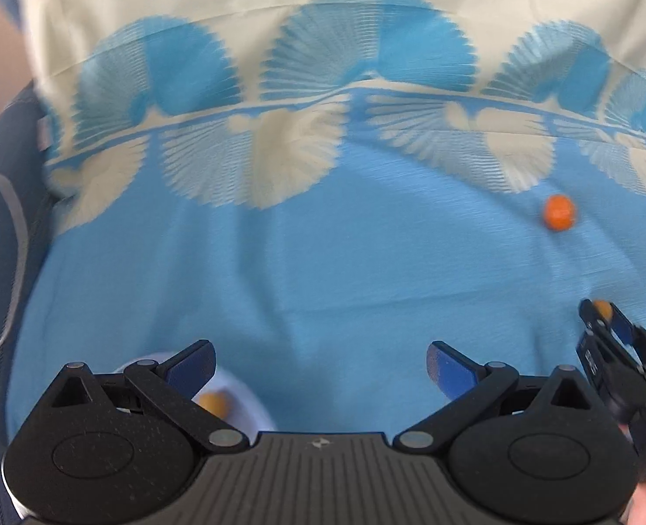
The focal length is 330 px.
Operator: depth of the spot at (341, 341)
Robot: About 255 millimeters
Operator: Let me know the depth of the spot at (272, 228).
Robot: About 308 millimeters
Operator: What distance separates the spot at (484, 143) from the camera?
Robot: About 337 millimeters
